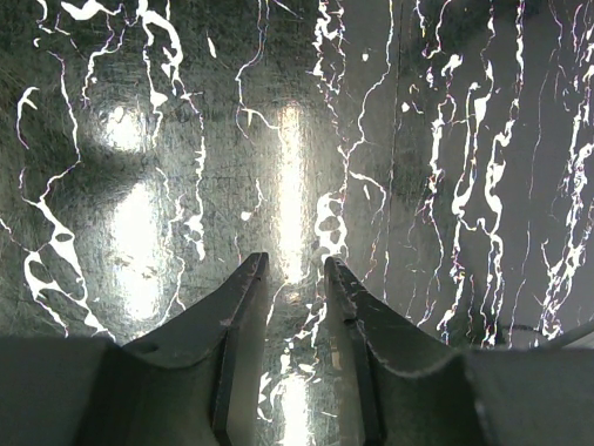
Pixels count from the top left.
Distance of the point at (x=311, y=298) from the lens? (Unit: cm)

31.3 cm

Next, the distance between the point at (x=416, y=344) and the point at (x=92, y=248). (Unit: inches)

7.8 in

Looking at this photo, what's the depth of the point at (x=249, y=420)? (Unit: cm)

10.6 cm

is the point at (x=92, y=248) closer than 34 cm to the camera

Yep

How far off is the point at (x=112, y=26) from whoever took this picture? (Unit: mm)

210 mm

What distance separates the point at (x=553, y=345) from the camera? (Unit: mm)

511 mm

